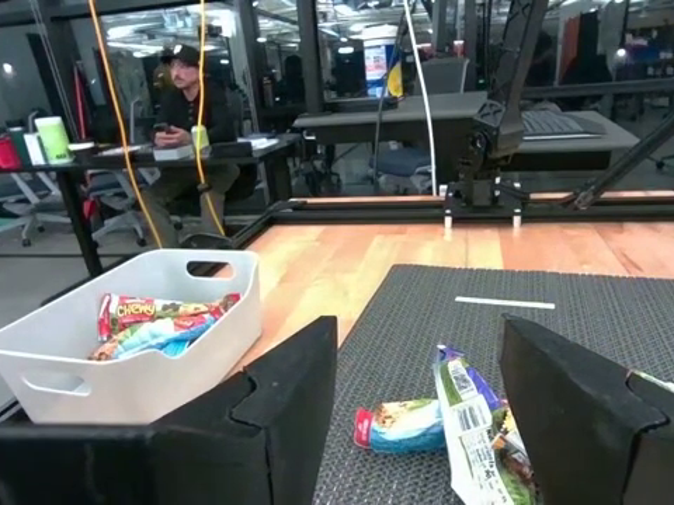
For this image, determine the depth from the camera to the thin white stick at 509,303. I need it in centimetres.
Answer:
48cm
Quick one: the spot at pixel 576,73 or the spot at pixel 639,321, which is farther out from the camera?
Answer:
the spot at pixel 576,73
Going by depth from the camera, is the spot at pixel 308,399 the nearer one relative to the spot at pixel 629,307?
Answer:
yes
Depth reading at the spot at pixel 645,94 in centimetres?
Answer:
285cm
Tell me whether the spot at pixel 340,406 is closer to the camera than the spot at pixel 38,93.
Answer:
yes
